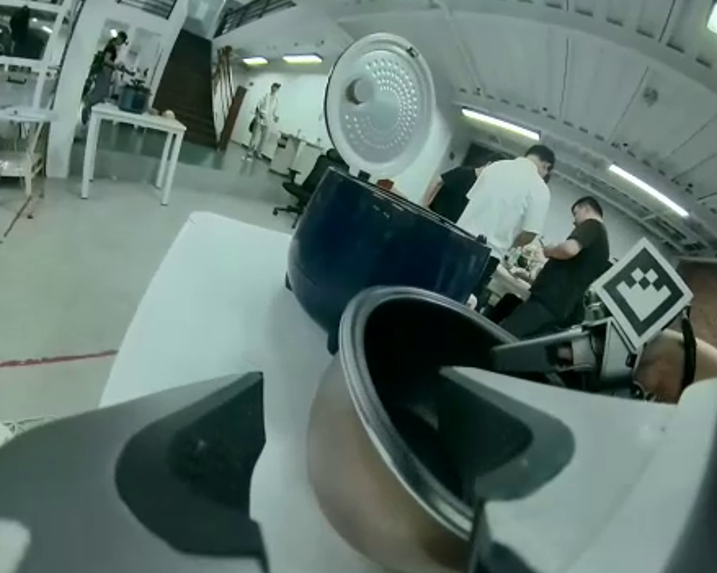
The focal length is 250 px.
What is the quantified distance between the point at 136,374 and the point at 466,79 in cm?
419.5

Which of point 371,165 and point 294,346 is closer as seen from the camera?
point 294,346

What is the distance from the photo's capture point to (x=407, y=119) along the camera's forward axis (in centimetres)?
42.8

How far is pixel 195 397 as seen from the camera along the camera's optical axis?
0.188ft

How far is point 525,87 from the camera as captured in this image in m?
2.104

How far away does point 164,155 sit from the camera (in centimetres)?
187.5

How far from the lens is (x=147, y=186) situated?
1965 mm

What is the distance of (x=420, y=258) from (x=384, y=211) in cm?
6.6

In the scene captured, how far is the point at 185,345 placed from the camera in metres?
0.225

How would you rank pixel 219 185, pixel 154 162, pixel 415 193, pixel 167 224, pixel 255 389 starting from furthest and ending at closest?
pixel 415 193 > pixel 219 185 > pixel 154 162 > pixel 167 224 > pixel 255 389

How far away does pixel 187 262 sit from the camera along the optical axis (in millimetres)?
329

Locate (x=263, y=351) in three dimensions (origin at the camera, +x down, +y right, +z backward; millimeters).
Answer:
(78, -109, -275)

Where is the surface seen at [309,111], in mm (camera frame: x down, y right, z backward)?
(-3181, -885, -3763)

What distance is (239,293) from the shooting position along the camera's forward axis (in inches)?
13.27

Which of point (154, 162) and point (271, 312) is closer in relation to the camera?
point (271, 312)

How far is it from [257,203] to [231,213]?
657 mm

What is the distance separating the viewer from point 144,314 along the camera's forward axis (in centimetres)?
22.2

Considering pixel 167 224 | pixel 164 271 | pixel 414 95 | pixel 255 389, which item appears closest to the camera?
pixel 255 389

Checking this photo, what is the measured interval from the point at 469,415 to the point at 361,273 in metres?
0.216

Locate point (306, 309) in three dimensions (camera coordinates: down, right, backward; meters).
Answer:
(0.032, -0.071, -0.333)

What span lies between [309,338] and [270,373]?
3.31 inches

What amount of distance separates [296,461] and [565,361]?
0.793 ft
